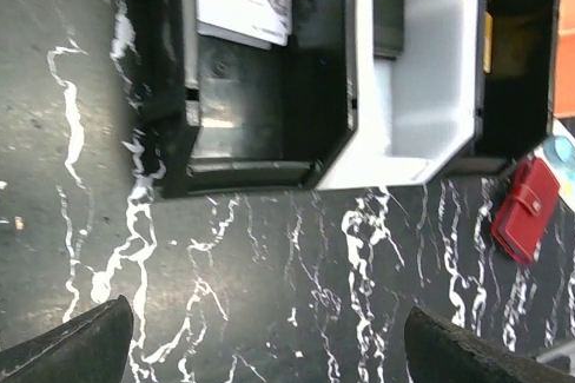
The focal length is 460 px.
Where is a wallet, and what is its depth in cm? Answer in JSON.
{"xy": [527, 210], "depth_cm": 52.1}
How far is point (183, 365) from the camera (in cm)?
34.3
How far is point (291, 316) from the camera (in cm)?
38.9
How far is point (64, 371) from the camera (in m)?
0.10
